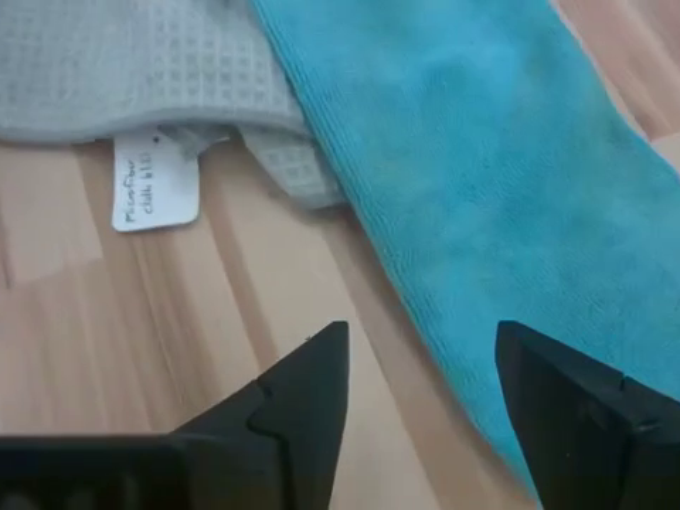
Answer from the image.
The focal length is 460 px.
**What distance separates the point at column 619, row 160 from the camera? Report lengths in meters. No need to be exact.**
It's about 0.21 meters away.

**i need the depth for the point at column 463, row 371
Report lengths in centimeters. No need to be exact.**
18 centimeters, roughly.

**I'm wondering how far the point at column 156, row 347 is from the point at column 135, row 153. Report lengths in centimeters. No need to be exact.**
~9 centimeters

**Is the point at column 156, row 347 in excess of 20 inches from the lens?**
No

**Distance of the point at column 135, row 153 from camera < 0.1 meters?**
No

